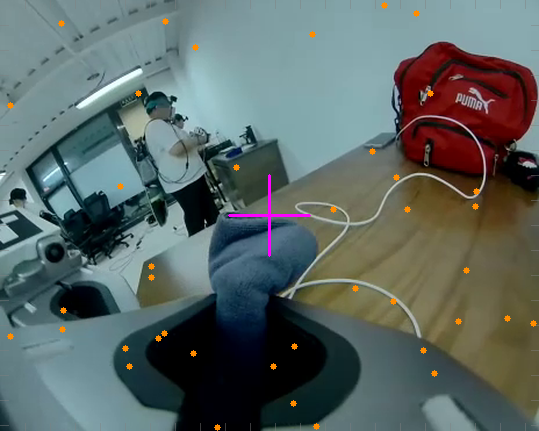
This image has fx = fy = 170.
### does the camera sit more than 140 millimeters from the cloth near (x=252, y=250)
No.

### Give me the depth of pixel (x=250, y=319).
83 millimeters.

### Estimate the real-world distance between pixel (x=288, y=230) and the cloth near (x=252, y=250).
27 millimeters.

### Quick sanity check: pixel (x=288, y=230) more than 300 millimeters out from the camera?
No.

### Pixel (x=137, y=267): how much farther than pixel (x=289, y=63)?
945 millimeters.

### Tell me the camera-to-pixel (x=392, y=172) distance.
400 millimeters.

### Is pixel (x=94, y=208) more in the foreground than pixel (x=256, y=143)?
No.

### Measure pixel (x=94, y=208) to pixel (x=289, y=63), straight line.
3702 millimeters.

